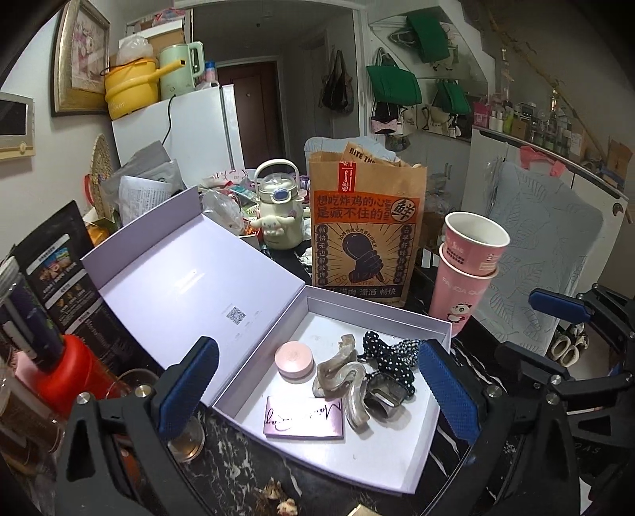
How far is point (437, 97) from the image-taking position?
1.677 metres

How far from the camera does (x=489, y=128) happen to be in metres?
1.091

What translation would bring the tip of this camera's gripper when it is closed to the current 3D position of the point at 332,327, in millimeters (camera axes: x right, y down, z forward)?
(24, 55, 235)

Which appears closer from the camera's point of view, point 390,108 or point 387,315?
point 387,315

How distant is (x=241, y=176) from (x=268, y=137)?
10.396 ft

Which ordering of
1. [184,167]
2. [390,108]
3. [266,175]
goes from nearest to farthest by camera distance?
[266,175] → [184,167] → [390,108]

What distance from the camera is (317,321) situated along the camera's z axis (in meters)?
0.377

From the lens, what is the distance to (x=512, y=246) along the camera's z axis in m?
0.619

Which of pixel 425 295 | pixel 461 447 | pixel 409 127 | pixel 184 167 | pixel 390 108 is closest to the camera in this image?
pixel 461 447

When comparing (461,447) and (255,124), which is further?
(255,124)

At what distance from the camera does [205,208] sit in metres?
0.425

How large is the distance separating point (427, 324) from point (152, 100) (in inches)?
43.09

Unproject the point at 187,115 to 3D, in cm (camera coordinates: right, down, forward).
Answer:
(-48.4, -57.6, 68.9)

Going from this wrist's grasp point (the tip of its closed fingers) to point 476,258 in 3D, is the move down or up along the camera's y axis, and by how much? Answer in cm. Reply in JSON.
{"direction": "up", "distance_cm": 4.7}

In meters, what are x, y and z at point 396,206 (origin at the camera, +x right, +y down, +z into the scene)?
(0.101, -0.079, 0.290)

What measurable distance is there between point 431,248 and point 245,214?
4.727 ft

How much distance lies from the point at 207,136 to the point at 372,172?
811 millimetres

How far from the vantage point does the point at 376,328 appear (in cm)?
34.8

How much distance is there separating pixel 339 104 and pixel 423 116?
2.636 feet

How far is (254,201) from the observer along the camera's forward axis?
0.704m

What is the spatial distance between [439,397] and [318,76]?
2.930 m

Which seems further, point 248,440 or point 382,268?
point 382,268

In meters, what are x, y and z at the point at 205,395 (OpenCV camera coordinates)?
(-0.120, 0.137, 0.218)

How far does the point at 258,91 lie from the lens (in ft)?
9.539

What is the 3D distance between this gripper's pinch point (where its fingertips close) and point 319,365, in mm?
151

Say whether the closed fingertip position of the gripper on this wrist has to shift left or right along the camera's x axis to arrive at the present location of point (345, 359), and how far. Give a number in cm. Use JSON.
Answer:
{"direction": "right", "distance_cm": 3.6}

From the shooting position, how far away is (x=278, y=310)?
320mm
